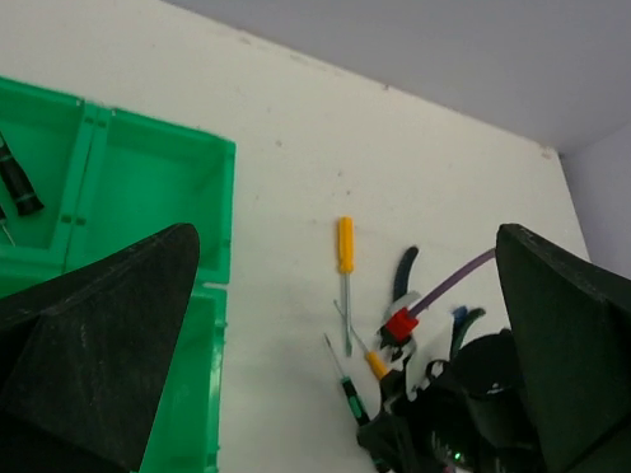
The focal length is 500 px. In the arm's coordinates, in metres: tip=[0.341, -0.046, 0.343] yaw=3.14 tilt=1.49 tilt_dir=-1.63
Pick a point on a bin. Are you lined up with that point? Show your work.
Bin: pixel (145, 185)
Spot straight below the gripper: (104, 398)
Offset right in the picture ≈ -0.015 m, after correcting for the viewing angle (in raw pixels, the point is right of the landing spot)
Offset up in the picture ≈ 0.190 m
Picture right, in the arm's axes = (cos(yaw), sin(yaw)) = (cos(3.14), sin(3.14)) = (-1.000, 0.002)
Picture up, in the arm's axes = (-sin(yaw), cos(yaw)) = (-0.002, -1.000)
Move = offset right × picture right + offset up × picture up = -0.015 × (-1.000, 0.002) + 0.190 × (-0.002, -1.000) = (0.015, -0.190) m
Goal = tip + move = (0.341, -0.046) + (0.015, -0.190) = (0.356, -0.236) m
Distance to move = √(0.015² + (-0.190)²) = 0.191 m
Lined up (within 0.02 m)? 0.191 ≥ 0.02, so no
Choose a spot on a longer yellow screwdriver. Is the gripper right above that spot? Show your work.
Longer yellow screwdriver: pixel (346, 248)
Spot straight below the gripper: (104, 398)
Offset right in the picture ≈ 0.212 m
Offset up in the picture ≈ 0.181 m
Picture right, in the arm's axes = (cos(yaw), sin(yaw)) = (cos(3.14), sin(3.14)) = (-1.000, 0.002)
Picture up, in the arm's axes = (-sin(yaw), cos(yaw)) = (-0.002, -1.000)
Move = offset right × picture right + offset up × picture up = 0.212 × (-1.000, 0.002) + 0.181 × (-0.002, -1.000) = (-0.212, -0.181) m
Goal = tip + move = (0.341, -0.046) + (-0.212, -0.181) = (0.129, -0.227) m
Distance to move = √((-0.212)² + (-0.181)²) = 0.279 m
Lined up (within 0.02 m)? 0.279 ≥ 0.02, so no
